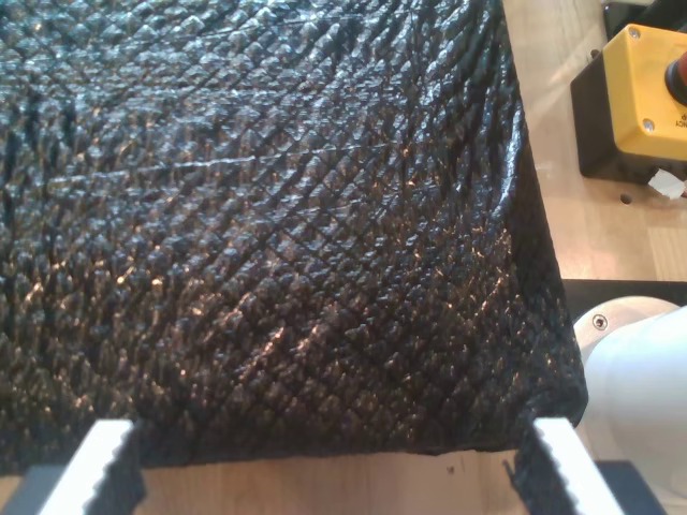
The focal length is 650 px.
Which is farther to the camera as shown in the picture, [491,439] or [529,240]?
[529,240]

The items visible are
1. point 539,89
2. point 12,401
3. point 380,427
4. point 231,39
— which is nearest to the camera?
point 12,401

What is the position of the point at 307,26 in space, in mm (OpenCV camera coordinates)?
(-16, -101, 283)

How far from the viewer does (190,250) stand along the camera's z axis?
230mm

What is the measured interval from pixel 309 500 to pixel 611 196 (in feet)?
0.824

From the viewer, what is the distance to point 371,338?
233 millimetres

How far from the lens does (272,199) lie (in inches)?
9.64

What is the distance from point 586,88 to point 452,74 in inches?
5.67

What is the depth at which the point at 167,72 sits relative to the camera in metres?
0.257

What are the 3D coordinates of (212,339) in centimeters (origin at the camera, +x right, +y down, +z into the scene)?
(-4.5, 2.6, 22.0)

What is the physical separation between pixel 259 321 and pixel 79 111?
10.3cm

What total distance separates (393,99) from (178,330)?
13.3 centimetres

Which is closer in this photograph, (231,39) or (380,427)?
(380,427)

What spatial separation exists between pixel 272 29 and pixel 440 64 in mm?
76

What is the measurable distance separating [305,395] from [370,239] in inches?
2.50

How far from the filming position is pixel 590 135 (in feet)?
1.277

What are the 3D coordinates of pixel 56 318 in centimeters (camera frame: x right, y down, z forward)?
(-9.3, 1.8, 21.3)

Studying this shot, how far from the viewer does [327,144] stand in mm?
260

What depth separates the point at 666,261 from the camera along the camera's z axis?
15.55 inches

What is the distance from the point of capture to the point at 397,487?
31.9 centimetres

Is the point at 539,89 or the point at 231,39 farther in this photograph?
the point at 539,89

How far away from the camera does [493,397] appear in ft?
0.789

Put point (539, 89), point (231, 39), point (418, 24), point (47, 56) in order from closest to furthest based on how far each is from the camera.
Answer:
point (47, 56), point (231, 39), point (418, 24), point (539, 89)
